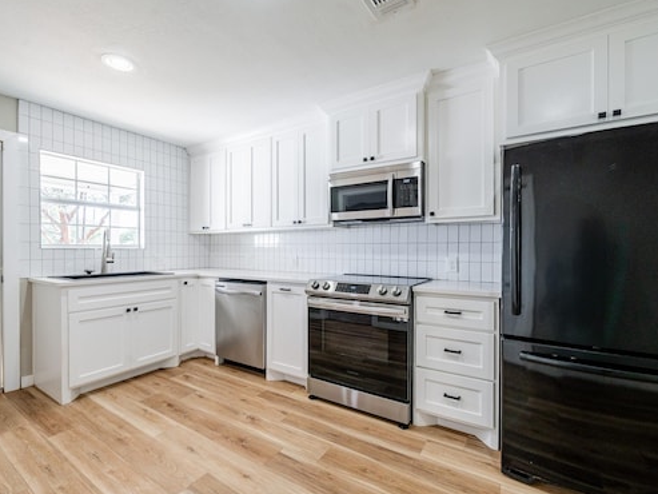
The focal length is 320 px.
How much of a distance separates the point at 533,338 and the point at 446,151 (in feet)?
4.52

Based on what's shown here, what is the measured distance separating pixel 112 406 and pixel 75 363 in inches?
18.1

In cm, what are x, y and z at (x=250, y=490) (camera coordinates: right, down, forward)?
(-41, 124, 161)

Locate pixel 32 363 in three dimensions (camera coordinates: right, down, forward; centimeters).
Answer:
(-263, 103, 270)

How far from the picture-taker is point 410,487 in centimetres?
167

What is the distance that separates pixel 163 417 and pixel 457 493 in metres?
1.95

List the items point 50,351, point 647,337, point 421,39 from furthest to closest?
point 50,351 → point 421,39 → point 647,337

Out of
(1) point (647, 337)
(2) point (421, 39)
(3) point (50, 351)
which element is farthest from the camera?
(3) point (50, 351)

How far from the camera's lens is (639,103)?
1727 millimetres

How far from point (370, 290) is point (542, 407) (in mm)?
1144

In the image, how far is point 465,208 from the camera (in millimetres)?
2333

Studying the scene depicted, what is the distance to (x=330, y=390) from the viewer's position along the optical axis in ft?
8.30

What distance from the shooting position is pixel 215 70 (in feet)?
7.41

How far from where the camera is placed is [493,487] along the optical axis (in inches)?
66.6

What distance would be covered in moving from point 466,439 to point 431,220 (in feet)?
4.88

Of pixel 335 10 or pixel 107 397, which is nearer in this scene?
pixel 335 10

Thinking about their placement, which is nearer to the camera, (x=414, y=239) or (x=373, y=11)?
(x=373, y=11)

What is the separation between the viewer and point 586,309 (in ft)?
5.18

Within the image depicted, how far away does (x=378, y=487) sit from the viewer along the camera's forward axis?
1664 millimetres

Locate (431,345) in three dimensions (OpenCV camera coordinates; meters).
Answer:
(0.69, 0.66, 2.19)

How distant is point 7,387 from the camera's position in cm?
256

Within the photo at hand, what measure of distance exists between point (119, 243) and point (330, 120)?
2637mm

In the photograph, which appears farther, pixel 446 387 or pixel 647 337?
pixel 446 387
